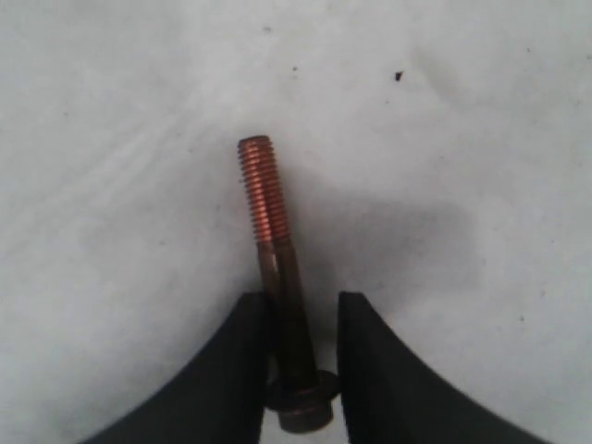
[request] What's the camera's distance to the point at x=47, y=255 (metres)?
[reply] 0.108 m.
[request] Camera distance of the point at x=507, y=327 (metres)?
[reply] 0.137 m.
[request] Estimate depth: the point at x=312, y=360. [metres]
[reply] 0.114 m.
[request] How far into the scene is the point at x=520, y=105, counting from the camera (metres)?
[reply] 0.134 m.
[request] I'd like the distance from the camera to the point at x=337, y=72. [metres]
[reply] 0.121 m.
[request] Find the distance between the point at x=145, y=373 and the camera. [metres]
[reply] 0.115 m.
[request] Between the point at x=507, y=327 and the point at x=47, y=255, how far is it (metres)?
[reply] 0.127 m.
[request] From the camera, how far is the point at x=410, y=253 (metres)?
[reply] 0.129 m.
